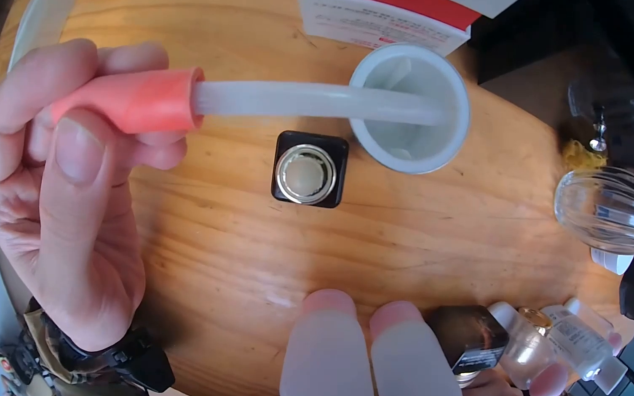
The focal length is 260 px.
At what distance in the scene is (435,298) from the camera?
0.474 ft

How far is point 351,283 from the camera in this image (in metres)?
0.144

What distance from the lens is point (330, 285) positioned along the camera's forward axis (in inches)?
5.69

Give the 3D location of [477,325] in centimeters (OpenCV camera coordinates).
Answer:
(9.3, 7.7, 11.7)

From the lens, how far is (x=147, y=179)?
134 millimetres

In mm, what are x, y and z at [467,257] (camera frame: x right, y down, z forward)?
(93, 38, 138)

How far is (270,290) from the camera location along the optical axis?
0.478 feet

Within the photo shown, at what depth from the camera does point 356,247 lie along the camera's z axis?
0.139 metres

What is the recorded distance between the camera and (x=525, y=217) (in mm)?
132

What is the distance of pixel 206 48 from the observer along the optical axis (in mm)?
121

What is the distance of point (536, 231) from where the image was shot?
0.134 m

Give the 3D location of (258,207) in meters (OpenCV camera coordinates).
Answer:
(-0.031, 0.005, 0.137)
